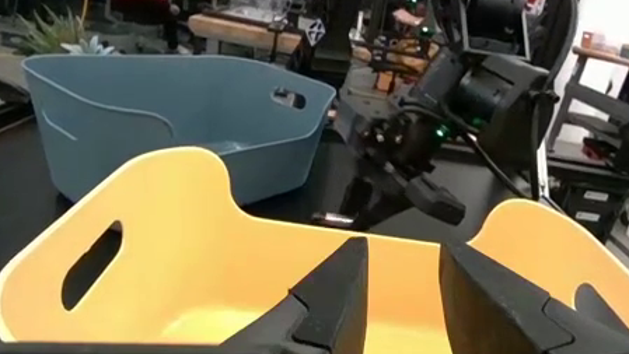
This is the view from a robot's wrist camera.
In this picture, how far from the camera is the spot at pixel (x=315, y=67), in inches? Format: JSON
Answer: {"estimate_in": 27.2}
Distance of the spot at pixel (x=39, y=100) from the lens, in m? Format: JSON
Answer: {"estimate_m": 0.403}
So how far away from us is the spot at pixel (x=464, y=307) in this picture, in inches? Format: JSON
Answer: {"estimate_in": 3.3}
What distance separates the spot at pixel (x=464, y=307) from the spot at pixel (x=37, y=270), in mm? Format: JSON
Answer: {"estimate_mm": 165}
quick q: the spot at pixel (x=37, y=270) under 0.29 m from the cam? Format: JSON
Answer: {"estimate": true}
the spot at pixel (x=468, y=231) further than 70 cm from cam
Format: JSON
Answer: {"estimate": false}
